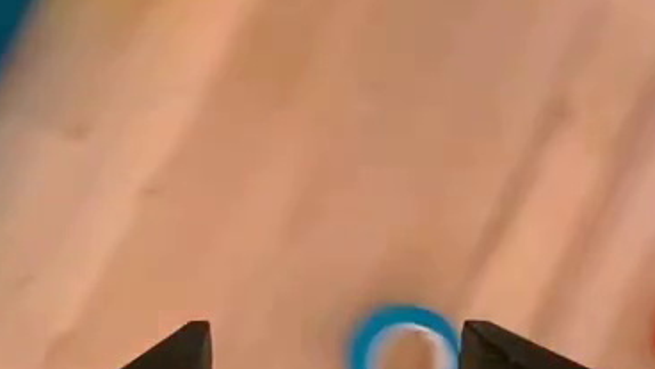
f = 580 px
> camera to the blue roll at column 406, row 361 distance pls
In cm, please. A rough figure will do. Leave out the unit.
33
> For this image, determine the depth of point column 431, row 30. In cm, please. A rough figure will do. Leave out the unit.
36
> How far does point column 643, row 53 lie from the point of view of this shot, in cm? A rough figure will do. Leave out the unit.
37
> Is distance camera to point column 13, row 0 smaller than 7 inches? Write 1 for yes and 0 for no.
0
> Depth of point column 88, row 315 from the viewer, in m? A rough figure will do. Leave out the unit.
0.31
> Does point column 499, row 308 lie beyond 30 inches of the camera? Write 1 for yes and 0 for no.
0
